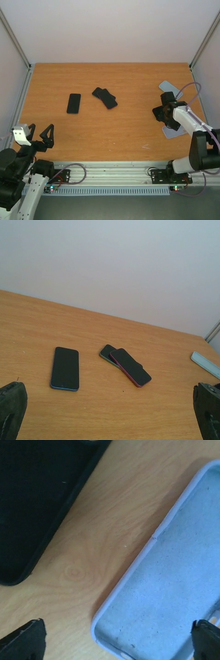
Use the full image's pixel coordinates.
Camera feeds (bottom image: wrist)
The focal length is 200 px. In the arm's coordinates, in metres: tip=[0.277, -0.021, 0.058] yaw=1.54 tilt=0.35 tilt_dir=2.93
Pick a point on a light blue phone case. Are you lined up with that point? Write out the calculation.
Light blue phone case: pixel (190, 572)
Going straight down, the gripper lands at: (114, 601)
Offset right in the picture ≈ 0.056 m
Offset up in the picture ≈ 0.019 m
Picture right, in the arm's axes = (cos(yaw), sin(yaw)) = (cos(1.54), sin(1.54)) = (0.031, 1.000)
Picture up, in the arm's axes = (-sin(yaw), cos(yaw)) = (-1.000, 0.031)
Move = offset right · picture right + offset up · picture up = 0.056 · (0.031, 1.000) + 0.019 · (-1.000, 0.031) = (-0.017, 0.057) m
Target = tip + move = (0.277, -0.021) + (-0.017, 0.057) = (0.260, 0.036) m
Distance to move = √((-0.017)² + 0.057²) = 0.059 m
Lined up (within 0.02 m)? 0.059 ≥ 0.02, so no
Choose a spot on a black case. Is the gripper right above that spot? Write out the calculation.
Black case: pixel (12, 500)
Going straight down, the gripper lands at: (114, 601)
Offset right in the picture ≈ -0.065 m
Offset up in the picture ≈ 0.068 m
Picture right, in the arm's axes = (cos(yaw), sin(yaw)) = (cos(1.54), sin(1.54)) = (0.031, 1.000)
Picture up, in the arm's axes = (-sin(yaw), cos(yaw)) = (-1.000, 0.031)
Move = offset right · picture right + offset up · picture up = -0.065 · (0.031, 1.000) + 0.068 · (-1.000, 0.031) = (-0.070, -0.063) m
Target = tip + move = (0.277, -0.021) + (-0.070, -0.063) = (0.207, -0.084) m
Distance to move = √((-0.070)² + (-0.063)²) = 0.094 m
Lined up (within 0.02 m)? 0.094 ≥ 0.02, so no
